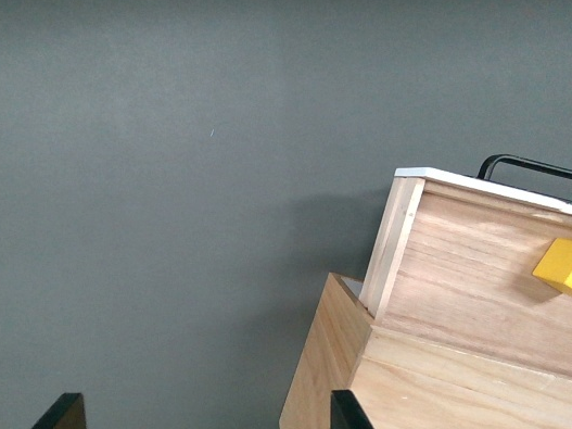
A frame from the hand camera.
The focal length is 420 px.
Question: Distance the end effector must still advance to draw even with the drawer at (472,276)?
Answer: 32.0 cm ahead.

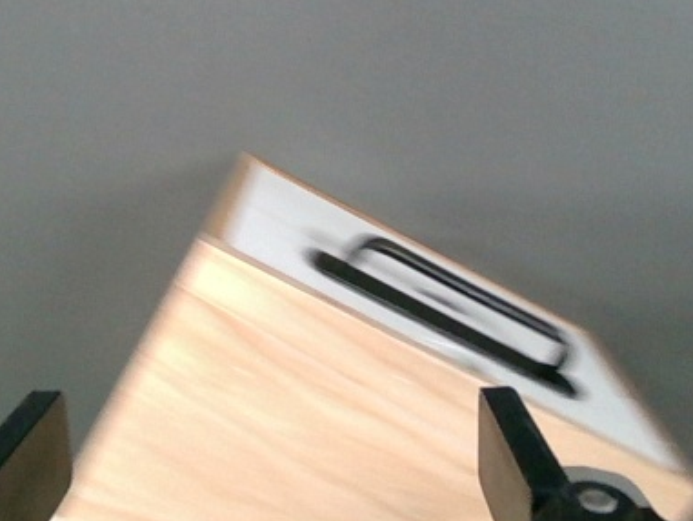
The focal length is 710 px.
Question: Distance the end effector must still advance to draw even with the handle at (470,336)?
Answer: 28.8 cm ahead.

